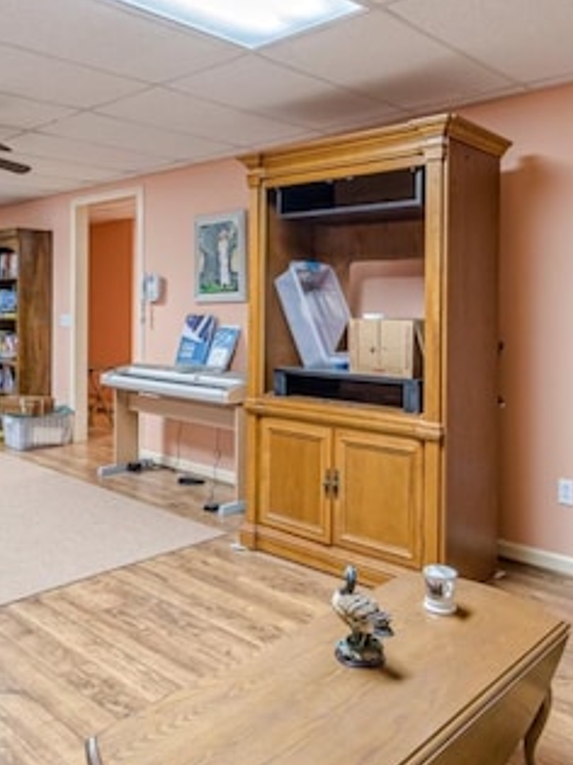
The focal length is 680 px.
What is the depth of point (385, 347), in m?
3.279
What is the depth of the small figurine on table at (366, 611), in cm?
168.1
